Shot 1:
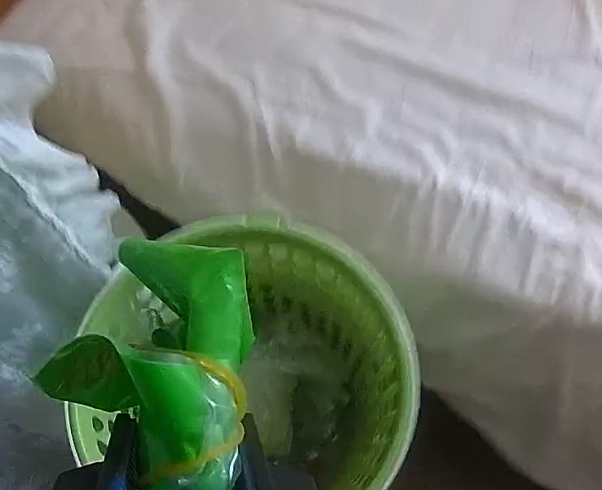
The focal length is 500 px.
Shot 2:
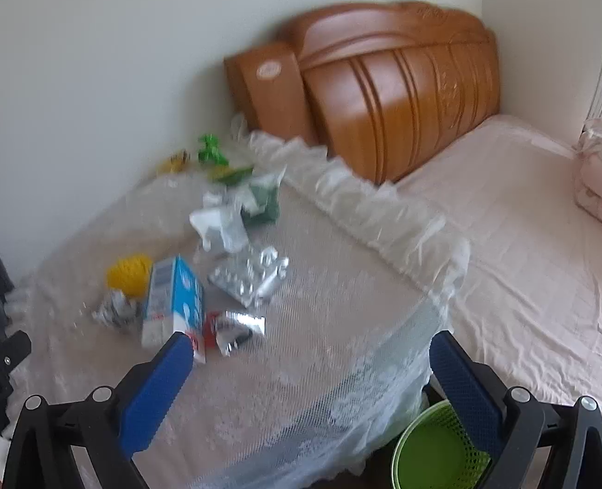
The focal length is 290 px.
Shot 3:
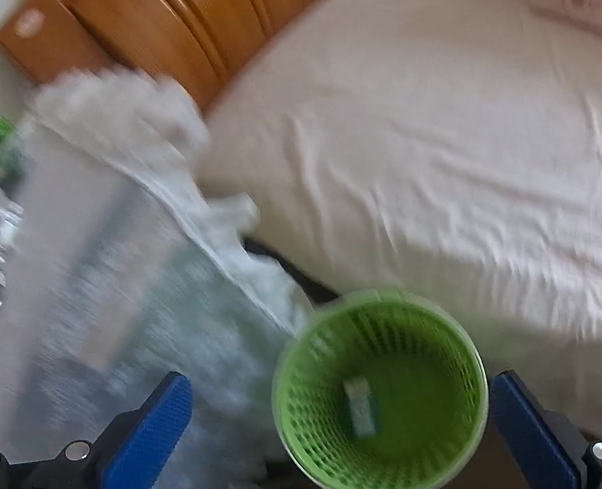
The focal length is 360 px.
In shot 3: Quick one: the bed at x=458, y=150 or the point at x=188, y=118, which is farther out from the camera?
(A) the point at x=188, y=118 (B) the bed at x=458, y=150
(B) the bed at x=458, y=150
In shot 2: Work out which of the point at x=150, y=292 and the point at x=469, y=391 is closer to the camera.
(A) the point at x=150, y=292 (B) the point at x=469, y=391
(B) the point at x=469, y=391
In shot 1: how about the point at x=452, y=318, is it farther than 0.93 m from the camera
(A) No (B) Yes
(A) No
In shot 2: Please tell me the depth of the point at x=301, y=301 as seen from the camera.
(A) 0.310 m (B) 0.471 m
(A) 0.310 m
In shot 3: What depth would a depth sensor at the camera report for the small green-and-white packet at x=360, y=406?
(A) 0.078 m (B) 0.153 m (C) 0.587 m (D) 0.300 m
(C) 0.587 m
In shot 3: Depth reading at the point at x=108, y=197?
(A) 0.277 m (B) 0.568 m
(A) 0.277 m
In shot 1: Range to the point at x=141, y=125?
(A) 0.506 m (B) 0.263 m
(A) 0.506 m
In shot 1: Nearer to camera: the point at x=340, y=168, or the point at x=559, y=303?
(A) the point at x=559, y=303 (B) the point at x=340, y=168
(A) the point at x=559, y=303
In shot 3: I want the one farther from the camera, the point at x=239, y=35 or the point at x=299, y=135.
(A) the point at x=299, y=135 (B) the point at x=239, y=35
(B) the point at x=239, y=35
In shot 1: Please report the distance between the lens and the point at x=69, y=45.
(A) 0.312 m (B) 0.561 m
(B) 0.561 m
